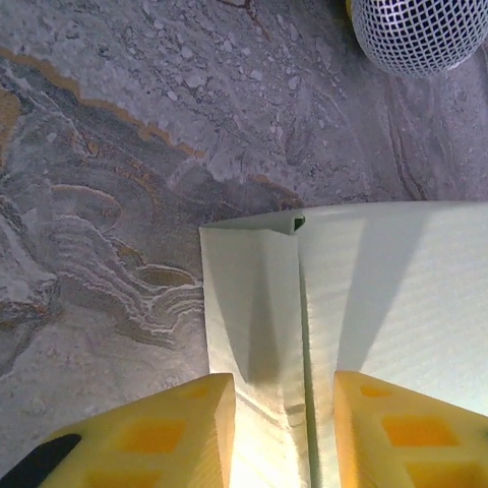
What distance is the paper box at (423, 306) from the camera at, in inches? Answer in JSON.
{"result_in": 4.5}
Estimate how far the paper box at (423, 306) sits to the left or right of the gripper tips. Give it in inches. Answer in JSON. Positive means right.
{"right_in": 1.6}
